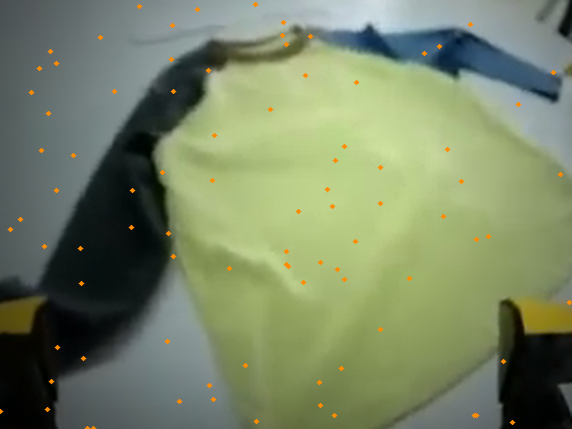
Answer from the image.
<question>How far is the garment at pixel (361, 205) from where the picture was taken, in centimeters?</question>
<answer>around 29.8cm</answer>
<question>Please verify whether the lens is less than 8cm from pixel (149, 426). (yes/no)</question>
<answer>no</answer>
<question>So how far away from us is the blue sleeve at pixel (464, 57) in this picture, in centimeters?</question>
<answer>around 46.4cm</answer>
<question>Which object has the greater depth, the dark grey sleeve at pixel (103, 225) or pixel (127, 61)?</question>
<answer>pixel (127, 61)</answer>
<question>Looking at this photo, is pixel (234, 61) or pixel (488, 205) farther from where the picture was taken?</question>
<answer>pixel (234, 61)</answer>
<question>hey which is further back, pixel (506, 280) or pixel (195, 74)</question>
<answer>pixel (195, 74)</answer>
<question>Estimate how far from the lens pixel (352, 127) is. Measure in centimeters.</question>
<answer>around 35.3cm</answer>
